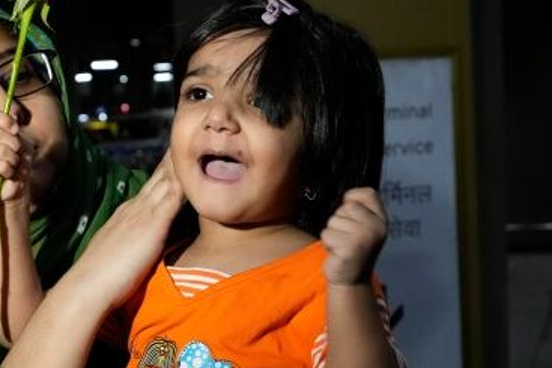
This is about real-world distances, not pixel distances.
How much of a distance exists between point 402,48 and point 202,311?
2699 millimetres

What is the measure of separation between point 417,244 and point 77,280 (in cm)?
280

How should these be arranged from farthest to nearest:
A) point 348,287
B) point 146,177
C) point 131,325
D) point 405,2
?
point 405,2, point 146,177, point 131,325, point 348,287

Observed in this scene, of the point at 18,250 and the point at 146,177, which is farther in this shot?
the point at 146,177

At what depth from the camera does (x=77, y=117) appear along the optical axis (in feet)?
4.97

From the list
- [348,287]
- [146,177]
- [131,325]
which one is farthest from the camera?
[146,177]

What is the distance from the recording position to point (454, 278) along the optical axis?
13.0 feet

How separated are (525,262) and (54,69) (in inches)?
421

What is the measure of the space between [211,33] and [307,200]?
236 mm

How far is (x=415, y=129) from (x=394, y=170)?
16 cm

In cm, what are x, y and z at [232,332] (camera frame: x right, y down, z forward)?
(-5, 17, 120)

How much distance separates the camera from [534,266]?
1130cm

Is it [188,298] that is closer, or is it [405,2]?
[188,298]

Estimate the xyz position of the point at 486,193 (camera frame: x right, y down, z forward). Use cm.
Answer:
(82, 4, 437)

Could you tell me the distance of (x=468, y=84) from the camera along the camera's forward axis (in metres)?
3.96

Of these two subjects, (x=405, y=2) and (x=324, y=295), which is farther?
(x=405, y=2)

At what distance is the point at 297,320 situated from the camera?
1210 millimetres

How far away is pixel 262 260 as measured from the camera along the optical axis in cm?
128

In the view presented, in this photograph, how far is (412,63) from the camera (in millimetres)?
3862

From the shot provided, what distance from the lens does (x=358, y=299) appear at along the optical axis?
1.10 meters

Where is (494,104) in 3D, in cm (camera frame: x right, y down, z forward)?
(83, -30, 430)

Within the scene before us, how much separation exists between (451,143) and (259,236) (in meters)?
2.71

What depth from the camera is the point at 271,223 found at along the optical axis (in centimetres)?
132
